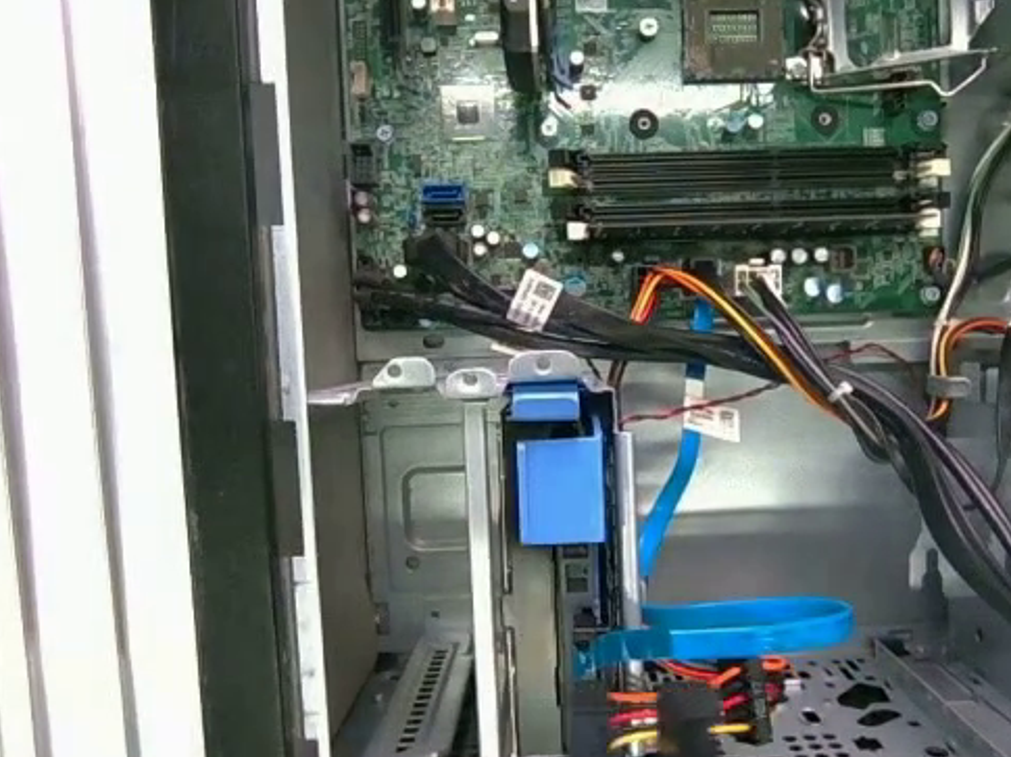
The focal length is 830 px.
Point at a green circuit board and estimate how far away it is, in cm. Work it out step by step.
Pixel: (434, 109)
Endpoints: (347, 104), (939, 104)
Span in the image = 939 - 347 = 592 px
Physical span ≈ 24.4 cm
Depth = focal length × physical span / span in the image = 830 × 24.4 / 592 = 34.2 cm
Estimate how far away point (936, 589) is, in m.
0.315
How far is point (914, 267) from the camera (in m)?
0.347
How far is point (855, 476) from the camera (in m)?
0.370
